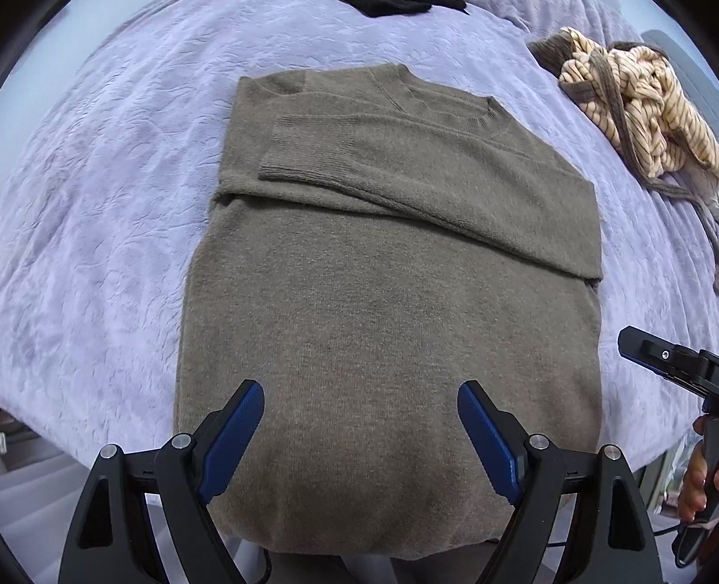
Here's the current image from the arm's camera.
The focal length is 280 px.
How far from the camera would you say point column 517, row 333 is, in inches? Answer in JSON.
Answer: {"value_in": 8.5}
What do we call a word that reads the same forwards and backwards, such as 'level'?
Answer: A word like that is called a palindrome.
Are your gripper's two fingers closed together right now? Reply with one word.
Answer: No
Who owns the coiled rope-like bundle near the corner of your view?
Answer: I can't tell who owns it just from looking at the photo.
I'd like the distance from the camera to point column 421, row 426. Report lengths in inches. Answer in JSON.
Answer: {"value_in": 7.3}
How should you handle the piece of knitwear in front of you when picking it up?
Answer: Grip it gently through several layers and lift slowly so that the knit doesn't stretch or snag.
